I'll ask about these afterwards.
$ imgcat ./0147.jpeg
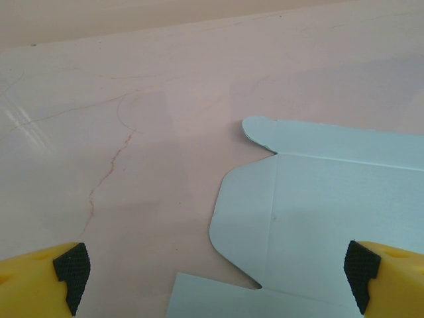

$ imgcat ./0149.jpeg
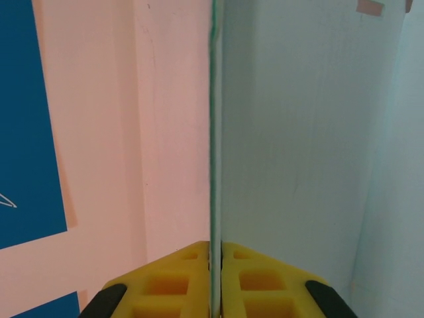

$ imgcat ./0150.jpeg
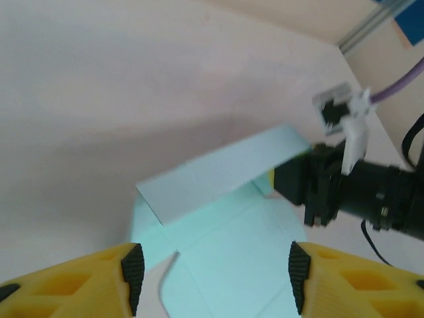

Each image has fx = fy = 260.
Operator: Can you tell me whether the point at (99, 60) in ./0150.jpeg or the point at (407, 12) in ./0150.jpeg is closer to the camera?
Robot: the point at (99, 60) in ./0150.jpeg
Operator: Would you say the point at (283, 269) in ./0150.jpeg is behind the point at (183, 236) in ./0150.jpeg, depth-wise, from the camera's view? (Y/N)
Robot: Y
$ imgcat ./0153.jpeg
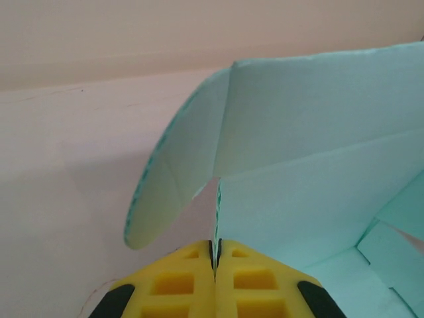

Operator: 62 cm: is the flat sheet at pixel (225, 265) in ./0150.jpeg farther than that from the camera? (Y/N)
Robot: N
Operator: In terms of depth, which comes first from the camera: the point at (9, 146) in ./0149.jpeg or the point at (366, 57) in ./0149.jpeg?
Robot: the point at (366, 57) in ./0149.jpeg
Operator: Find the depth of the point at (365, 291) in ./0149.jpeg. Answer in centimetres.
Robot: 16.4 cm
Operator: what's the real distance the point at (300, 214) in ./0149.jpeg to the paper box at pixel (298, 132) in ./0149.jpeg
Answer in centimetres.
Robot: 5.8 cm
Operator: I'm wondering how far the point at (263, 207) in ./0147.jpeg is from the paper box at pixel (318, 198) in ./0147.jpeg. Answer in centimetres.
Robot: 3.9 cm
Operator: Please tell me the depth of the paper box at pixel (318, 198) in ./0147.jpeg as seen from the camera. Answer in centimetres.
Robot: 17.9 cm
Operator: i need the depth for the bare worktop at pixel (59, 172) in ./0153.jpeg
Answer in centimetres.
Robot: 25.2 cm
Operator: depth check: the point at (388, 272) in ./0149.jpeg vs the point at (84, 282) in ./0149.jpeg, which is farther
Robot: the point at (84, 282) in ./0149.jpeg
